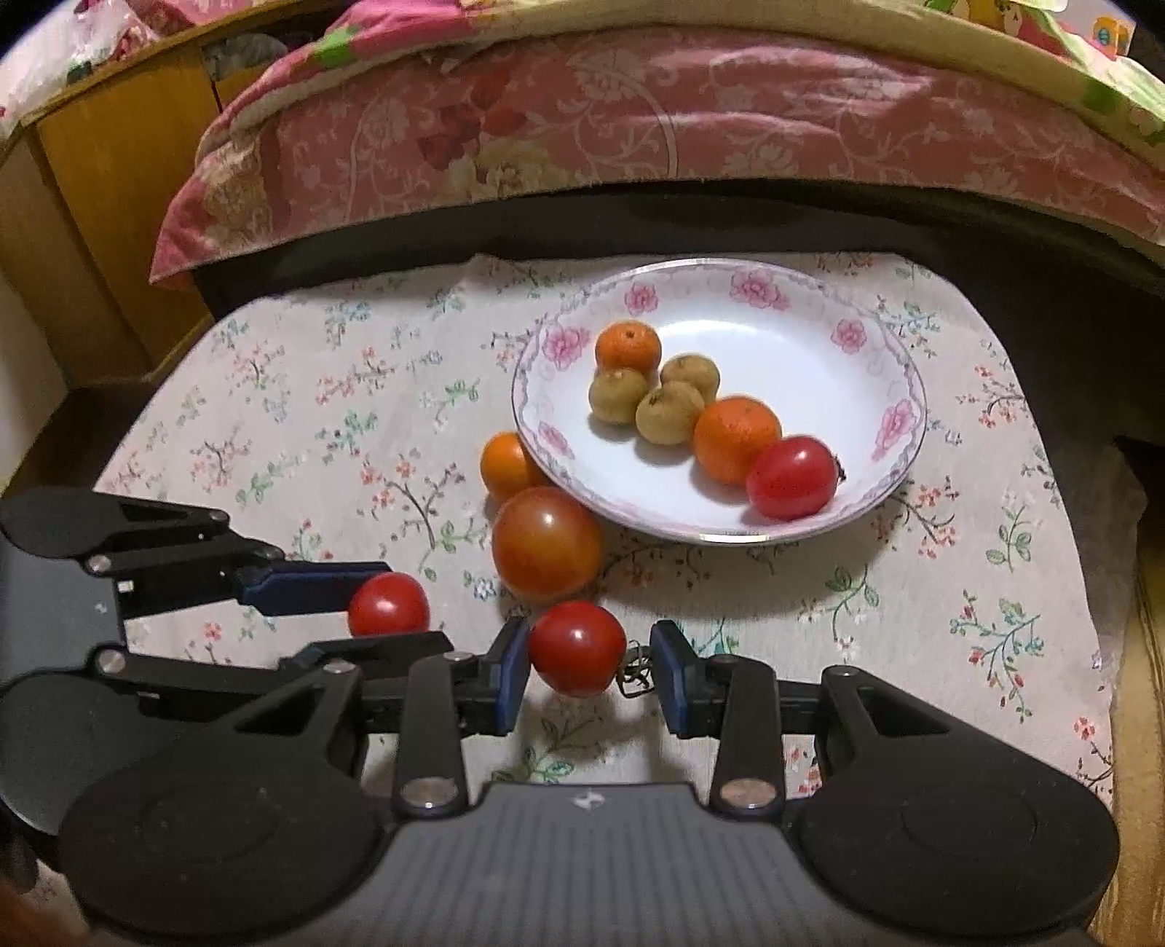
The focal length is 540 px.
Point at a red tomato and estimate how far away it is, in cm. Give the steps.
Position in the image: (576, 642)
Edge pixels: (533, 627), (617, 668)
Size in the image = sqrt((617 - 533)^2 + (668 - 627)^2) = 93 px
Physical size ≈ 2.5 cm
Distance = focal length * physical size / size in the image = 540 * 2.5 / 93 = 14.5 cm
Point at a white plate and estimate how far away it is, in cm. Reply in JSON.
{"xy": [839, 379], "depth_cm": 24.2}
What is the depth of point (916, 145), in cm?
23.6
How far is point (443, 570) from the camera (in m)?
0.224
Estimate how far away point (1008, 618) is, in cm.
16.8
